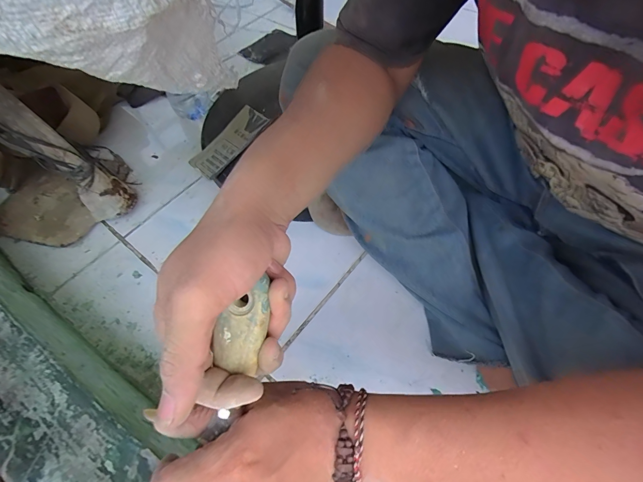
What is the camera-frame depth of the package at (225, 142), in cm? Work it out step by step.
Edges: (260, 113), (200, 172)
Physical span across the line of sight ≈ 13.6 cm
Span in the image = √((260 − 200)² + (172 − 113)²) = 84 px
Focal length ≈ 330 px
Distance = focal length × physical span / span in the image = 330 × 13.6 / 84 = 53.4 cm
